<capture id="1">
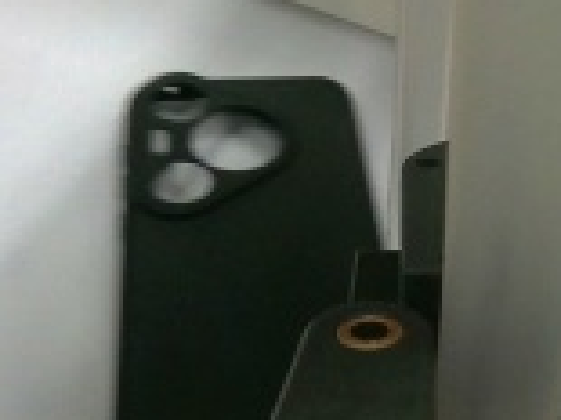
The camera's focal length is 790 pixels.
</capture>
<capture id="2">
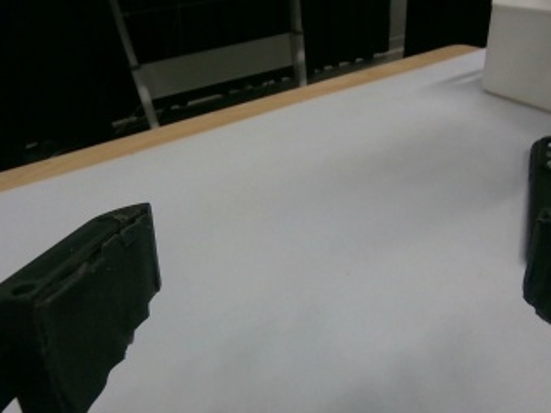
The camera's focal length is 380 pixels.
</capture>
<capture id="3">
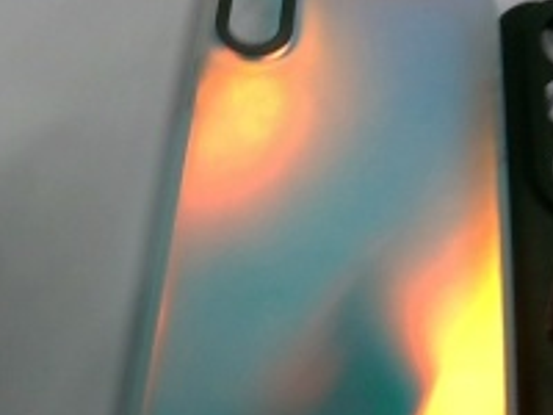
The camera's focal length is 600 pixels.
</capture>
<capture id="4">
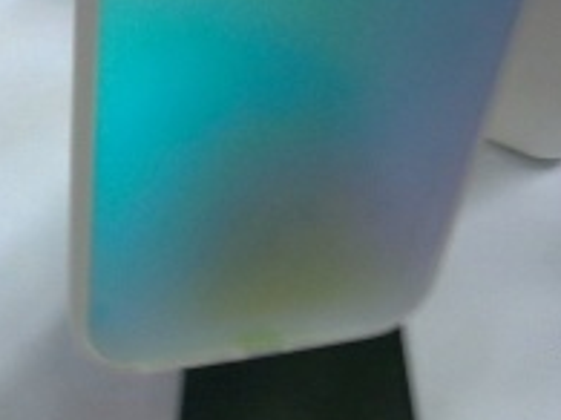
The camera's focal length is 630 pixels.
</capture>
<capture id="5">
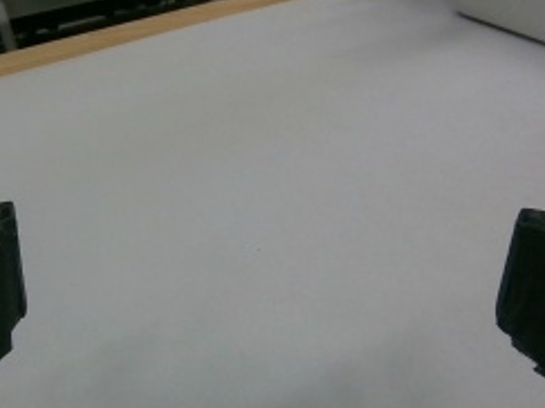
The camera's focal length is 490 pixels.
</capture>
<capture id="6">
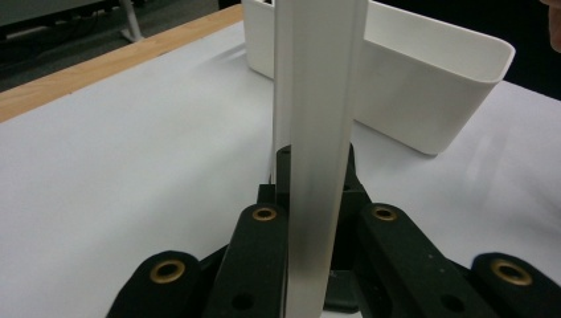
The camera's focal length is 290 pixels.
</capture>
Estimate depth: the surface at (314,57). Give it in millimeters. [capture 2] From the lens, the surface at (314,57) is about 2365 millimetres away.
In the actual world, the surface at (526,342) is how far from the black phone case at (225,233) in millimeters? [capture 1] Taking depth into account, the surface at (526,342) and the black phone case at (225,233) are 175 millimetres apart.
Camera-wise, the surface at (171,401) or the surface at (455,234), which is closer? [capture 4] Between the surface at (171,401) and the surface at (455,234), the one that comes first in depth is the surface at (171,401).
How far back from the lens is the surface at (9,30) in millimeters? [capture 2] The estimated depth of the surface at (9,30) from the camera is 1469 millimetres.
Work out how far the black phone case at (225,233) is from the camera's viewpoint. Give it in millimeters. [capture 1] As far as I can tell, the black phone case at (225,233) is 240 millimetres from the camera.
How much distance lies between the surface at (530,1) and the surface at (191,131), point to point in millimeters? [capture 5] A straight line from the surface at (530,1) to the surface at (191,131) would be 278 millimetres long.
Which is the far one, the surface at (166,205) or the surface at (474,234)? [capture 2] Between the surface at (166,205) and the surface at (474,234), the more distant from the lens is the surface at (166,205).
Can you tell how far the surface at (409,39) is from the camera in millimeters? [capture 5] Measured from the camera, the surface at (409,39) is 402 millimetres away.
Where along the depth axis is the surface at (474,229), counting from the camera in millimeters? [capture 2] Seen from the camera, the surface at (474,229) lies at a depth of 241 millimetres.
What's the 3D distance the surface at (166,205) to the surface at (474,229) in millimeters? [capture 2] Between the surface at (166,205) and the surface at (474,229), the distance is 232 millimetres.
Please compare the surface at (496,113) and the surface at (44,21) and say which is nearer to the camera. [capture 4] Measured from the camera, the closer of the surface at (496,113) and the surface at (44,21) is the surface at (496,113).
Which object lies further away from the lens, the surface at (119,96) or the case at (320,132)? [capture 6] Ranking the surface at (119,96) and the case at (320,132) by depth, the farther comes out as the surface at (119,96).
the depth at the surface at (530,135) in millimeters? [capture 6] Relative to the camera, the surface at (530,135) sits at a depth of 333 millimetres.
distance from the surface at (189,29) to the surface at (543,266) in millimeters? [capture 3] A straight line from the surface at (189,29) to the surface at (543,266) would be 103 millimetres long.
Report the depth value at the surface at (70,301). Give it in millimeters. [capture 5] From where the picture was taken, the surface at (70,301) is about 194 millimetres away.
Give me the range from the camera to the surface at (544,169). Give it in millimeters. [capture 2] The surface at (544,169) is at a depth of 264 millimetres.
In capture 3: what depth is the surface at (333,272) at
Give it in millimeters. Seen from the camera, the surface at (333,272) lies at a depth of 135 millimetres.
